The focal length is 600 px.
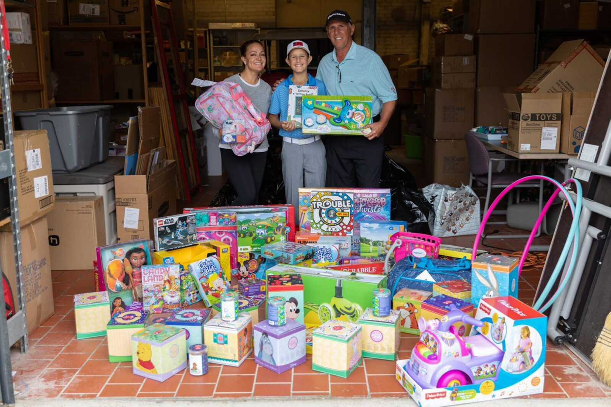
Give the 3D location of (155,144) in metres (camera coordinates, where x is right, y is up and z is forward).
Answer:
(-1.28, 0.51, 5.11)

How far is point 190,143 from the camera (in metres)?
7.45

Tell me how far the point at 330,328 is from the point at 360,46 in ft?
7.95

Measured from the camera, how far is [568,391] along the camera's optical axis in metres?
2.70

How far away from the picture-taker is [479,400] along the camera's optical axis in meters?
2.62

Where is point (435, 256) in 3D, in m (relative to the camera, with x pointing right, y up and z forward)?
(0.83, -0.34, 3.82)

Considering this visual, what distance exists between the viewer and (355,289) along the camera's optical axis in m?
3.24

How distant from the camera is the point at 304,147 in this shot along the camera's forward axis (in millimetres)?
4512

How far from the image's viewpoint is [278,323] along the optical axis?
2.92 metres

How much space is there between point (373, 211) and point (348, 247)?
0.41 metres

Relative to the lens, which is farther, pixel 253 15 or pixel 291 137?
pixel 253 15

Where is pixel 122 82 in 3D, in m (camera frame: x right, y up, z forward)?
(-2.12, 1.41, 6.96)

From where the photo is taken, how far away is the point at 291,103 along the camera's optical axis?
4.36 meters

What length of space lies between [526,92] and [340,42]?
74.5 inches

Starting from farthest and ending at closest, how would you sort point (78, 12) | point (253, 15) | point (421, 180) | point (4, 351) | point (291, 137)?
point (253, 15) → point (421, 180) → point (78, 12) → point (291, 137) → point (4, 351)

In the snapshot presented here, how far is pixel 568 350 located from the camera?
10.2ft

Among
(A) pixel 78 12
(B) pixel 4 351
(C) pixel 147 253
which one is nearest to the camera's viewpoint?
(B) pixel 4 351

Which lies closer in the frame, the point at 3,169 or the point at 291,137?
the point at 3,169

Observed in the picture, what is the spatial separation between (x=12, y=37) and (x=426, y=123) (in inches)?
192

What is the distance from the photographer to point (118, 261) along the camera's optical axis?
363 cm

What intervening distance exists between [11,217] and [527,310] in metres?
2.53

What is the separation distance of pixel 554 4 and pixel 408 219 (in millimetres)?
3474

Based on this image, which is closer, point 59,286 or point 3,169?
point 3,169
